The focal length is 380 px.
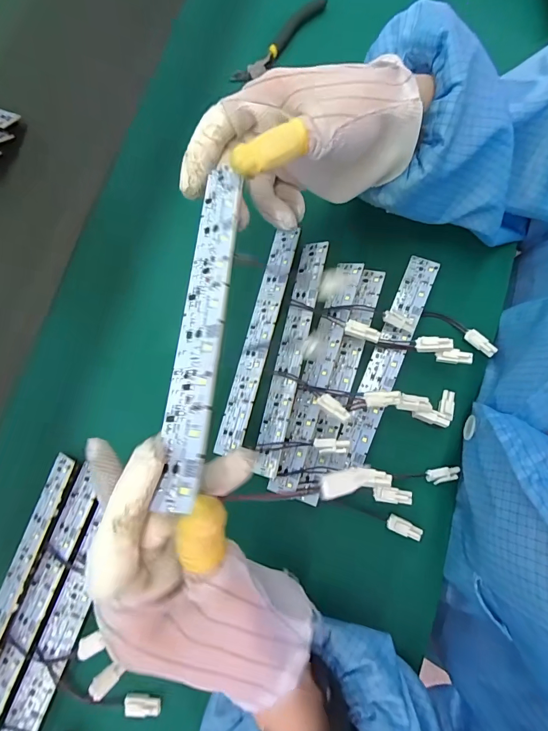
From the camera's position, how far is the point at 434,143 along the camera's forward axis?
8.95 inches

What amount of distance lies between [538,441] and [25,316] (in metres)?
0.41

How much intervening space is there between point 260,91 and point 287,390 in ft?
0.63

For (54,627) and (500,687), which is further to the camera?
(54,627)

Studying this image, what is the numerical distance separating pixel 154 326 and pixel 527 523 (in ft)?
1.03

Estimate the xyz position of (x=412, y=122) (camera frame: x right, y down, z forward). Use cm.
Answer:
(7.9, -13.9, 21.6)

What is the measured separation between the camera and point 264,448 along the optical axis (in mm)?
289

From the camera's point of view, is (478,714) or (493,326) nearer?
(478,714)

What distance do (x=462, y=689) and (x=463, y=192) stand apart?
1.137ft

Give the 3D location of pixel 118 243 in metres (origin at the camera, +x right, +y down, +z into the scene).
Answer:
(-0.144, -0.113, 0.350)

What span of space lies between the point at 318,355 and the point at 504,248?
20.3 centimetres

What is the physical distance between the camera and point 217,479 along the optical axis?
169 mm

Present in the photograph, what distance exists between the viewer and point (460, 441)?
0.30 meters

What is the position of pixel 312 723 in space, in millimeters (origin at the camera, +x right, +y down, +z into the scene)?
(19, 178, 188)

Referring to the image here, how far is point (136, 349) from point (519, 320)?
1.070ft

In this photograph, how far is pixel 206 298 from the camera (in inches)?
7.52

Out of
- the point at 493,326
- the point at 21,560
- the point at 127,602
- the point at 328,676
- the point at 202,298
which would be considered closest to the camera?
the point at 127,602

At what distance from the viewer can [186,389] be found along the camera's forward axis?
0.17 meters

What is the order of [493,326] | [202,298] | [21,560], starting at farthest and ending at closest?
[493,326] → [21,560] → [202,298]

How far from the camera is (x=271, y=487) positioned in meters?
0.29

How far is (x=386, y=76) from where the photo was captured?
0.21 m

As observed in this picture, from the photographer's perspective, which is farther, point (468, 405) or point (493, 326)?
point (493, 326)

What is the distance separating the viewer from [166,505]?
6.14 inches
